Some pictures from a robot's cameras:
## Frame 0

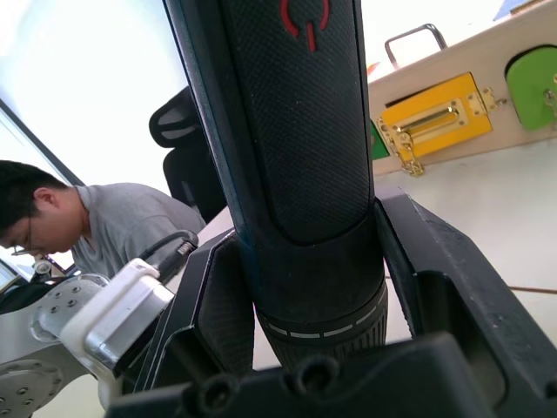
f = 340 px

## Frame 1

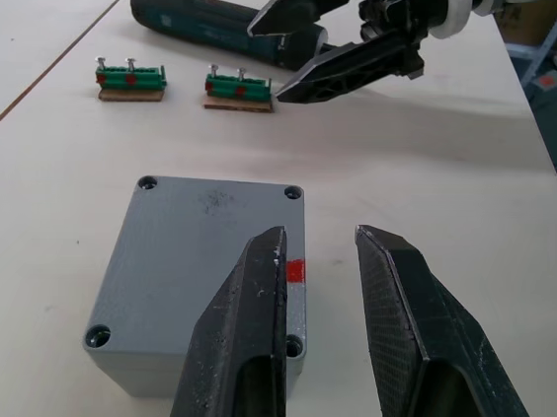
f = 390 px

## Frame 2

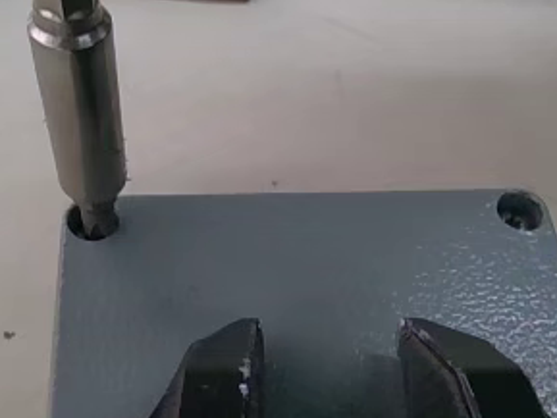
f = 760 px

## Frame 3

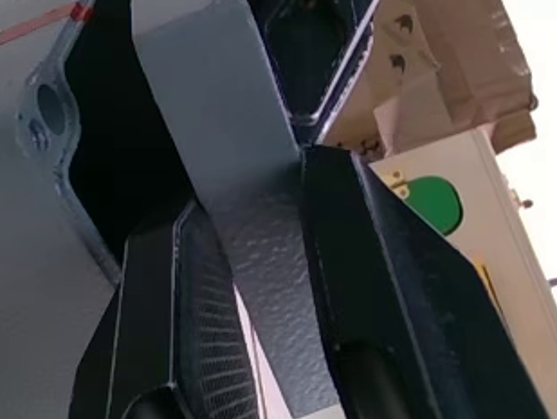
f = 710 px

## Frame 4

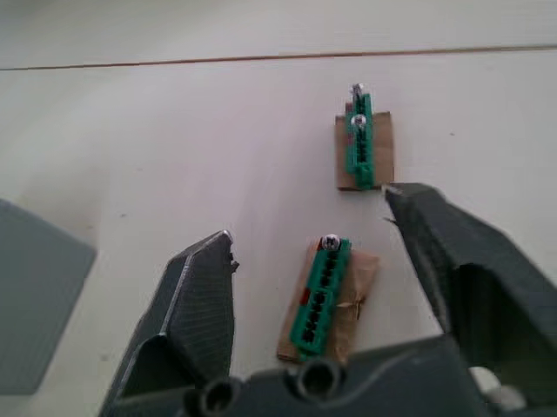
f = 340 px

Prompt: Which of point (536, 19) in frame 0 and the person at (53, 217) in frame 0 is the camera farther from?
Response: person at (53, 217) in frame 0

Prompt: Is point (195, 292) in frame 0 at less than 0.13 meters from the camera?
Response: Yep.

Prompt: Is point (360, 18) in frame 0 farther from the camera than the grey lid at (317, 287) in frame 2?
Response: Nope.

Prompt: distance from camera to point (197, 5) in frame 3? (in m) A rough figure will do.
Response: 0.09

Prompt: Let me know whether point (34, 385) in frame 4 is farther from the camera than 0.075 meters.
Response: Yep.

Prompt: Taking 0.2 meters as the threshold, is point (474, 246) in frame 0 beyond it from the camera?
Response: Nope.

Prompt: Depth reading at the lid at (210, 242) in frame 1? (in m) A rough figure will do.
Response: 0.15

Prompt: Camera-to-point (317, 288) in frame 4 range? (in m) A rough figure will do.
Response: 0.12

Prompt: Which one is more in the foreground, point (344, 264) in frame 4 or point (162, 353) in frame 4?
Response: point (162, 353) in frame 4

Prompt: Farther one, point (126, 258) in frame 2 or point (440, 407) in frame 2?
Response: point (126, 258) in frame 2

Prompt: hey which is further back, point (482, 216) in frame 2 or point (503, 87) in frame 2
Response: point (503, 87) in frame 2

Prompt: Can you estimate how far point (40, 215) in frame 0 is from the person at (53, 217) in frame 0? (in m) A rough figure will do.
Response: 0.03

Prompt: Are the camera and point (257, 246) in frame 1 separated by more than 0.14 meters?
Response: Nope.

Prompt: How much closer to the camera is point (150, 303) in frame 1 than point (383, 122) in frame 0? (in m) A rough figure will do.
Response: 0.26

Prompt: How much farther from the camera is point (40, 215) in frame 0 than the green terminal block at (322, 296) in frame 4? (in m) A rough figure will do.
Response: 0.71

